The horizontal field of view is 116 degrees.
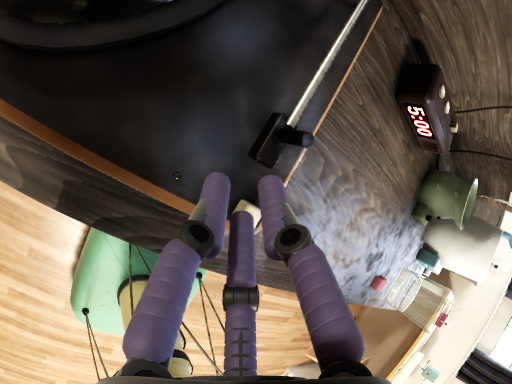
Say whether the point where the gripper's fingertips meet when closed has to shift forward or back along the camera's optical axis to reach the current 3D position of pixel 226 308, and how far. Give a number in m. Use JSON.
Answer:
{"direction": "back", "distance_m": 0.024}

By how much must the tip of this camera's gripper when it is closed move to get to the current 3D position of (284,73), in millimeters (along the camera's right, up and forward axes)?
(25, 86, 24)

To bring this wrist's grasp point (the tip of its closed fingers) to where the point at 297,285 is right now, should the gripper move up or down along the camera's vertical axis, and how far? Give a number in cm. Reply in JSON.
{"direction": "down", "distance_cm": 2.1}

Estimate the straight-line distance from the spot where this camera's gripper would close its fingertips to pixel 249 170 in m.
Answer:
0.04

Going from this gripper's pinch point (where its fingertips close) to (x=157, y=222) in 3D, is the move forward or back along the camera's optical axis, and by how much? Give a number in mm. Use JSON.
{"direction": "forward", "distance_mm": 73}

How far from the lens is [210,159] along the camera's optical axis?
0.15 m

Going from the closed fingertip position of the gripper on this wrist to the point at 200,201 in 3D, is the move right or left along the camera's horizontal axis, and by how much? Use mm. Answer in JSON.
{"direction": "left", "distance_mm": 18}

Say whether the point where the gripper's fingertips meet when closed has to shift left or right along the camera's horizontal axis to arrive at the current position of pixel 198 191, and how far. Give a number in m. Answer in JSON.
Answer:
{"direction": "left", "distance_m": 0.028}

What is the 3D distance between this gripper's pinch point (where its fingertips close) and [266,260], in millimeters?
166

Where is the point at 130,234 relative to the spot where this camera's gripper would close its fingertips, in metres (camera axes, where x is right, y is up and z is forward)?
(-0.098, -0.027, 0.063)

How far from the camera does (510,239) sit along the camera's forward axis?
41.0 centimetres

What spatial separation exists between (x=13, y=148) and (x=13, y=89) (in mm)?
76

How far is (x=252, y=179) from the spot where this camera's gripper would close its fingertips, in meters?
0.04

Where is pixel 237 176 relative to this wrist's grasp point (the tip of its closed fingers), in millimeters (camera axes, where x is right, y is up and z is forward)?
(-5, 19, 29)

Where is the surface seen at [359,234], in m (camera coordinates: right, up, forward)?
(0.160, -0.066, 0.367)

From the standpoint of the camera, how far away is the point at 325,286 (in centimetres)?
7.0

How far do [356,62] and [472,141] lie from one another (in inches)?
15.84

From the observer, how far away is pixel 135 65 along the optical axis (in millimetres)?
108

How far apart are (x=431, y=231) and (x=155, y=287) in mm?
691

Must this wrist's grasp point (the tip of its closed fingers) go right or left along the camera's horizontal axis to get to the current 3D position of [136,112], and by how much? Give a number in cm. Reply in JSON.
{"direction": "left", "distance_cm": 5.5}
